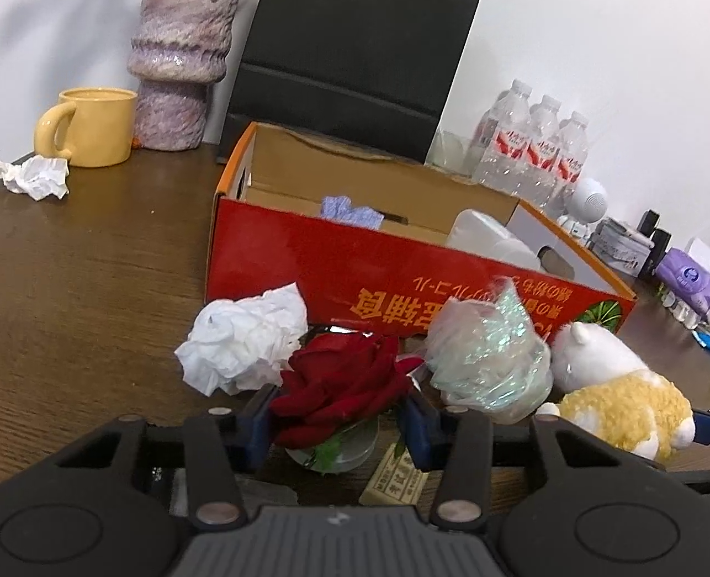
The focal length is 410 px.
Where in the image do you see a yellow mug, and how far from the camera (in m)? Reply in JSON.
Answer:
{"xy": [90, 125], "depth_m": 0.340}

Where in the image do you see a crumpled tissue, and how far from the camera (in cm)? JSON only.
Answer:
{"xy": [243, 340], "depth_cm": 17.1}

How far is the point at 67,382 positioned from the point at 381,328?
185 mm

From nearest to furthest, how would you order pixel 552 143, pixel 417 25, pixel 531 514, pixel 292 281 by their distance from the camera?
pixel 531 514 → pixel 292 281 → pixel 417 25 → pixel 552 143

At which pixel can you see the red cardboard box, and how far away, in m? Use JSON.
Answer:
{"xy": [397, 274], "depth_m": 0.238}

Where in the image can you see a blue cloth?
(347, 211)

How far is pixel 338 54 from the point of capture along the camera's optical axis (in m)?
0.43

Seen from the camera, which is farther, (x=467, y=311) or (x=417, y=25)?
(x=417, y=25)

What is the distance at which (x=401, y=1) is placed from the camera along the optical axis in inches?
16.06

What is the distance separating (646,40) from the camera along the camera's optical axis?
0.53 m

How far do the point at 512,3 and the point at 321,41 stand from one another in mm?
336

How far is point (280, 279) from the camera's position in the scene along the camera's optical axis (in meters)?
0.23

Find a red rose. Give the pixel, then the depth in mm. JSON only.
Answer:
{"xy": [342, 391], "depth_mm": 134}

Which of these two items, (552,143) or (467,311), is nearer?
(467,311)

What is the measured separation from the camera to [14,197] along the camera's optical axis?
0.884 ft

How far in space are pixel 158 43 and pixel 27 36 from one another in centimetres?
33.4

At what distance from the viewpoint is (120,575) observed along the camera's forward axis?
3.9 cm

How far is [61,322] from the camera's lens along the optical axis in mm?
184

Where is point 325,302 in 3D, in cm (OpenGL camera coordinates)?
(-1.7, -0.8, -24.3)

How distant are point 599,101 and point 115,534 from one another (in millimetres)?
817

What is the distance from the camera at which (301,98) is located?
0.46 metres

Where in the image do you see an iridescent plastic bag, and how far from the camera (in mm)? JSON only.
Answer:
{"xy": [491, 363], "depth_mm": 201}

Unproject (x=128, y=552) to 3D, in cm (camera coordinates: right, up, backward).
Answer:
(-3.2, -3.8, -4.3)
